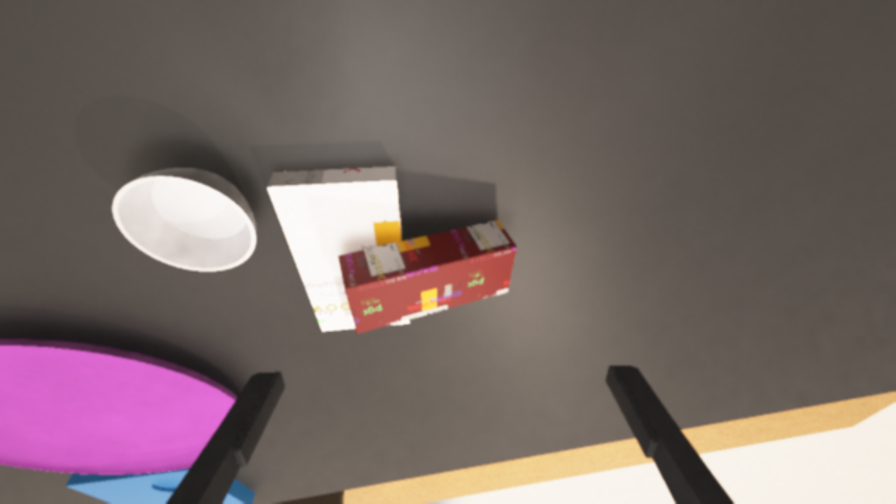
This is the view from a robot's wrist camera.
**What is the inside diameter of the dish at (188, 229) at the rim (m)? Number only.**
0.056

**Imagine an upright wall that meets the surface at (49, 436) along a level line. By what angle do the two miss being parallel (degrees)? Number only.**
90

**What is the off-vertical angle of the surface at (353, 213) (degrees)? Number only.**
90

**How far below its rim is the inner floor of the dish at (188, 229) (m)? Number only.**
0.017

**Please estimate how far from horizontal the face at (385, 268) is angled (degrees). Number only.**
90

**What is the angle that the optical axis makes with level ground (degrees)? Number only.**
45

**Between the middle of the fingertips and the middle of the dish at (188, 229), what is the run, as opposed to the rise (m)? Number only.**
0.116

